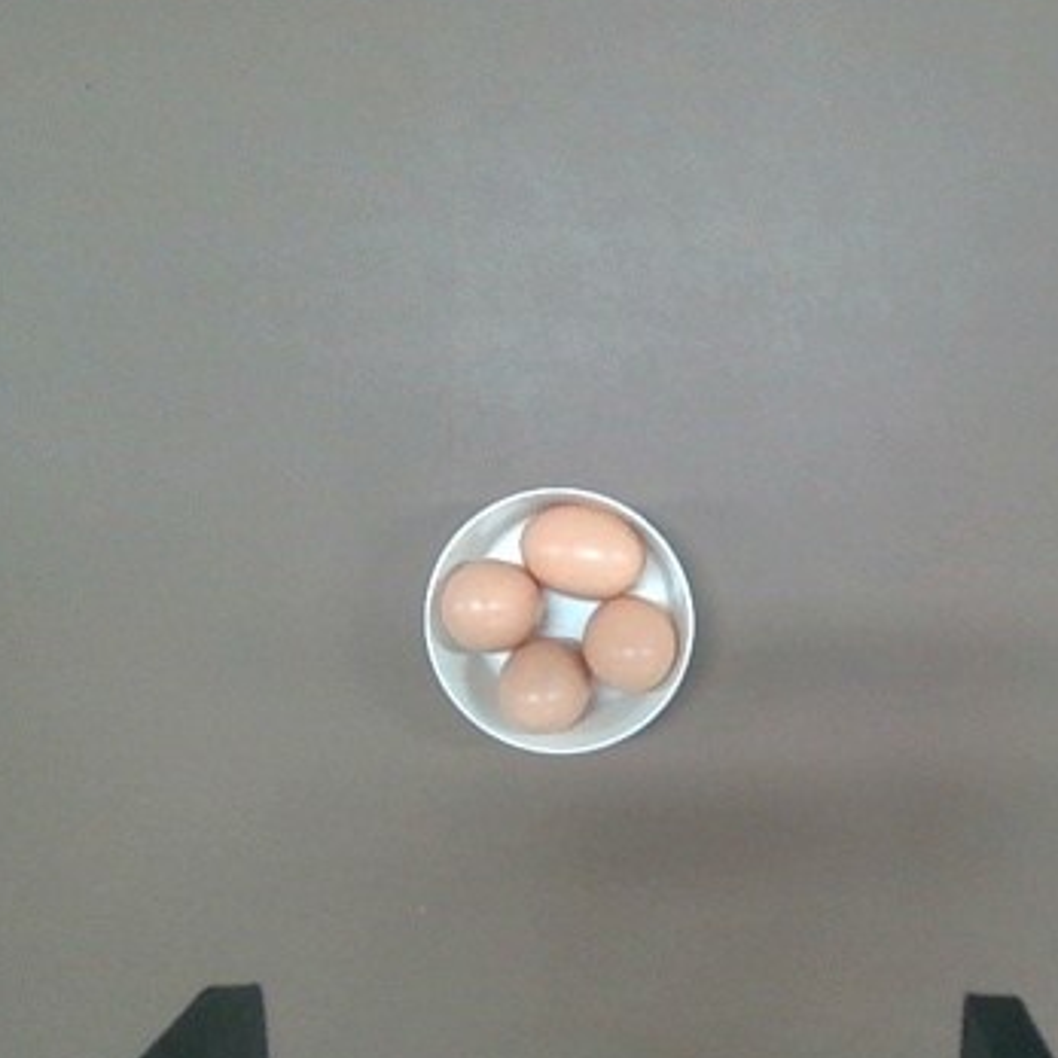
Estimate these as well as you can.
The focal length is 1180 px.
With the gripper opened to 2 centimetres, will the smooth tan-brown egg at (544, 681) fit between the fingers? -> no
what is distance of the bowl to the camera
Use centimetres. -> In this image, the depth of the bowl is roughly 53.9 centimetres.
